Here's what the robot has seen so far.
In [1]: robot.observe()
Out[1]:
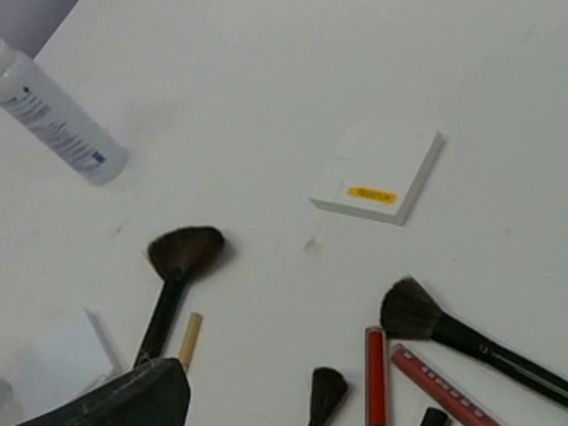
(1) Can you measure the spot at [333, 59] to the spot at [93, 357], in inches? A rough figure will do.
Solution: 12
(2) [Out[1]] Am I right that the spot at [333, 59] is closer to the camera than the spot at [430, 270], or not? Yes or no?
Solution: no
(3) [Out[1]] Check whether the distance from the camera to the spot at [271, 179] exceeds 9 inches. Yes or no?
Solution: yes
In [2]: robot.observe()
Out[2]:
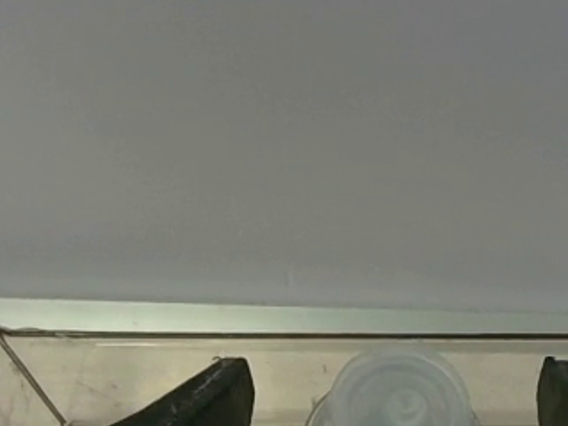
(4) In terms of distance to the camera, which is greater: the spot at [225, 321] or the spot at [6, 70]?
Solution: spot at [225, 321]
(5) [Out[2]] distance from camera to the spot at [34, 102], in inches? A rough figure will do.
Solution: 9
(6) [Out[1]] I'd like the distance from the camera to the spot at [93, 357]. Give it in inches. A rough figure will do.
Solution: 21
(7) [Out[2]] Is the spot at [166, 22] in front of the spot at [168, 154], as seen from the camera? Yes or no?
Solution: yes
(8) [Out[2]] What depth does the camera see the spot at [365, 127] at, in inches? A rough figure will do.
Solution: 9
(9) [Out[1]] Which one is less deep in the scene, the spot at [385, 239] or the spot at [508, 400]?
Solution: spot at [508, 400]
